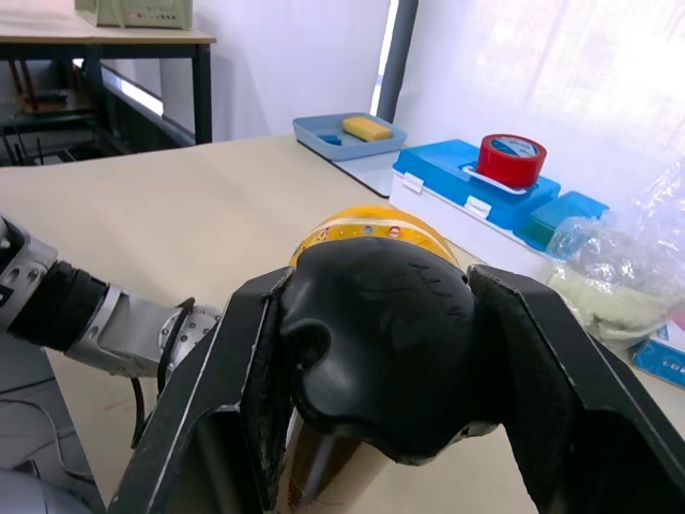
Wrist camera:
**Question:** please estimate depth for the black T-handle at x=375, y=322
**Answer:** Around 7 centimetres.

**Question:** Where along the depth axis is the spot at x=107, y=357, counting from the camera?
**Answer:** Around 30 centimetres.

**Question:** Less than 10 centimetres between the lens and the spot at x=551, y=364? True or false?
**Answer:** True.

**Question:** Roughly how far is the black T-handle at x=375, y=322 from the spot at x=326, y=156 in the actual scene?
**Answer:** Around 77 centimetres.

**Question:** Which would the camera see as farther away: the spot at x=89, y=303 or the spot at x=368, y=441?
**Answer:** The spot at x=89, y=303.

